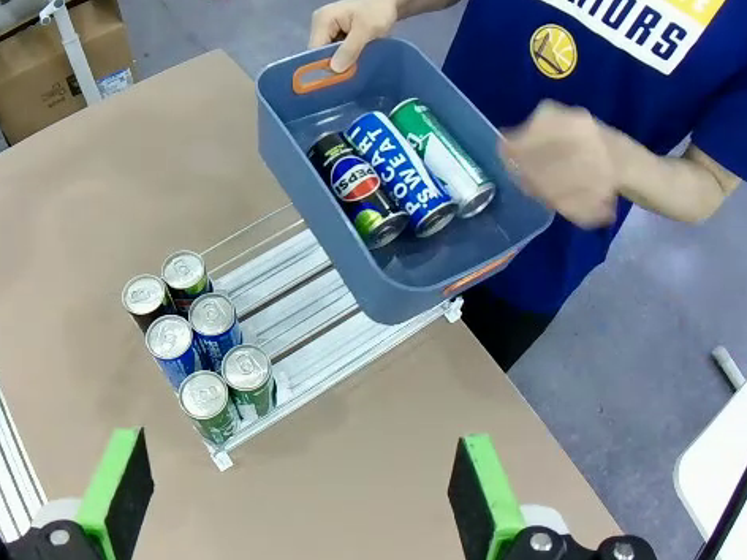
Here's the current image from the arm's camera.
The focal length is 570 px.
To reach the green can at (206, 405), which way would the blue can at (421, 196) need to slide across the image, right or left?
Left.

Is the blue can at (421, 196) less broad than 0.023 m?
No.

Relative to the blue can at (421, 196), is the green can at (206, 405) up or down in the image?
Down.

